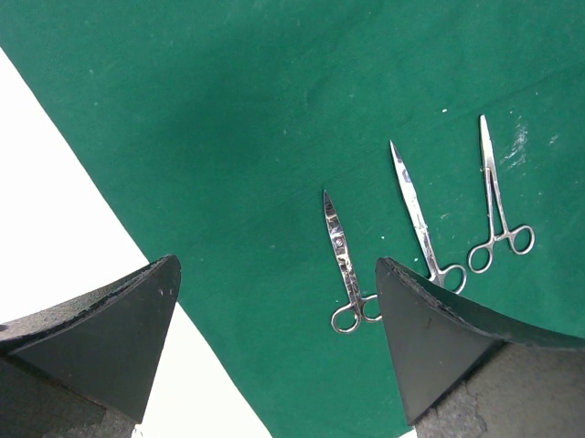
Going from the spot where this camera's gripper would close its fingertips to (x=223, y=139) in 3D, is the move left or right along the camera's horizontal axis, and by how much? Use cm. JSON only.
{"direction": "left", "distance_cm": 4.0}

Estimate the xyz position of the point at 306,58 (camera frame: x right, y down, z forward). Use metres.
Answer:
(0.011, -0.108, 0.235)

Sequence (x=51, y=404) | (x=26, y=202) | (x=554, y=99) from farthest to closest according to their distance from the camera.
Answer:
(x=554, y=99), (x=26, y=202), (x=51, y=404)

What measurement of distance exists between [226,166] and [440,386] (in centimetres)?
19.7

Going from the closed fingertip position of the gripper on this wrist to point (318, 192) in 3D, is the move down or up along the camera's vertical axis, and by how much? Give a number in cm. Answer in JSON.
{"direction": "up", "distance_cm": 4.0}

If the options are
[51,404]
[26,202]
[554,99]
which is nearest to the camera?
[51,404]

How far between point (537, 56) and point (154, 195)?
0.30 m

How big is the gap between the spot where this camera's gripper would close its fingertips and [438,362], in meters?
0.08

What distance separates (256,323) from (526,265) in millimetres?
254

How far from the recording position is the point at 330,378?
1.086 feet

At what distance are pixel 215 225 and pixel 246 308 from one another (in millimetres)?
75

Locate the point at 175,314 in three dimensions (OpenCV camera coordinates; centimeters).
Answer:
(-9.1, 7.2, 28.1)

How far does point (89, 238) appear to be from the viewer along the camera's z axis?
0.812 ft

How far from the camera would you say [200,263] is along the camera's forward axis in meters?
0.27

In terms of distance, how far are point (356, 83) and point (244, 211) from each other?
11.9 cm

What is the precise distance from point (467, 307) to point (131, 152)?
21.7cm

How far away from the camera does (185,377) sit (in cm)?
30.0

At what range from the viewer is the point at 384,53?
243mm

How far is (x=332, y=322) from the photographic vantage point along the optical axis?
0.31 metres

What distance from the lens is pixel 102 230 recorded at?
0.25 meters

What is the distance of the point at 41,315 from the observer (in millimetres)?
86

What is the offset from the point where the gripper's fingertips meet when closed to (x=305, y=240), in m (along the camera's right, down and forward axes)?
(0.017, -0.004, 0.129)

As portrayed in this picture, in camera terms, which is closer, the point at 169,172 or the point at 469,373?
the point at 469,373

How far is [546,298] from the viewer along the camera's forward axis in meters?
0.35

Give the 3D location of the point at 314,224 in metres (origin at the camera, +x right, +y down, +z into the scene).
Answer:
(0.019, 0.001, 0.275)

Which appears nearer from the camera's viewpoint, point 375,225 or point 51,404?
point 51,404
